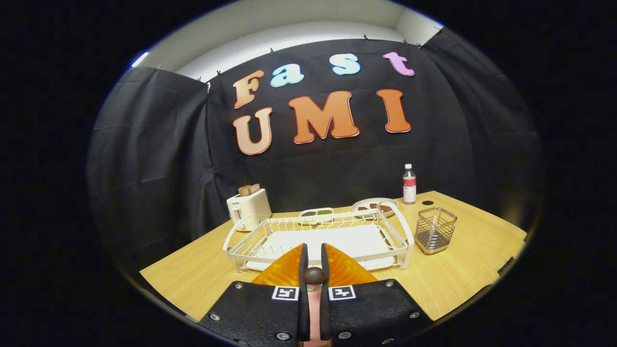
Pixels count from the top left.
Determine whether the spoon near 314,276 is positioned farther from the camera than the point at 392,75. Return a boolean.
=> false
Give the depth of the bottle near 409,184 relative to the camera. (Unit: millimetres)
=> about 586 millimetres
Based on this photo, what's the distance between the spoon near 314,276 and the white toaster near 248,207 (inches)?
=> about 21.0 inches
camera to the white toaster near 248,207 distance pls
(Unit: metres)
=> about 0.552 metres
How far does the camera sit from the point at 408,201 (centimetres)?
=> about 60.4 centimetres
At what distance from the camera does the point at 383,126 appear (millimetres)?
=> about 727 millimetres
